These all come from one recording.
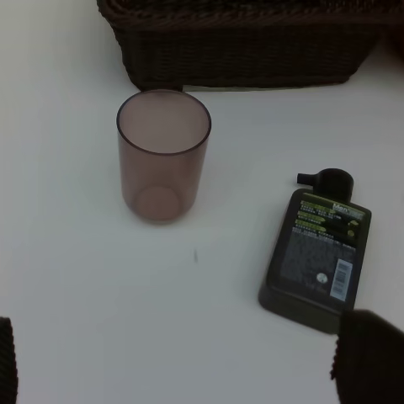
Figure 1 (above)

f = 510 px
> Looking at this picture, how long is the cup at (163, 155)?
10.9 cm
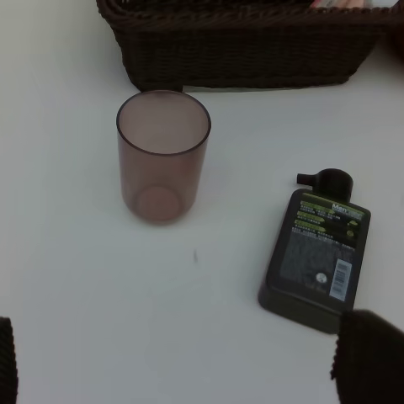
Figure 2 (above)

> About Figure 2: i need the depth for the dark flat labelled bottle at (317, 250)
38.9 cm
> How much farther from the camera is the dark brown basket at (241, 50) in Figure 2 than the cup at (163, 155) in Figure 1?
13.0 cm
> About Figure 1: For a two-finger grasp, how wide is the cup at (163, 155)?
6.3 cm
